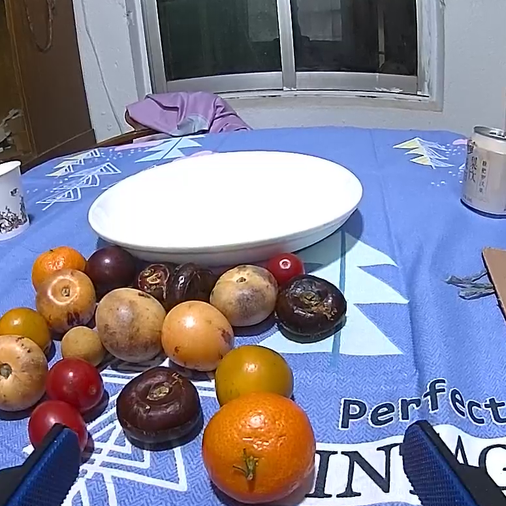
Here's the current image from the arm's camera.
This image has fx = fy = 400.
Q: how far is the orange at 260,443 from the drink can at 492,160 in real life
A: About 0.376 m
Q: Give me the range from the camera to the drink can at 492,160.
A: About 0.334 m
Q: For a 0.019 m opening, is the orange at 260,443 narrow enough?
A: No
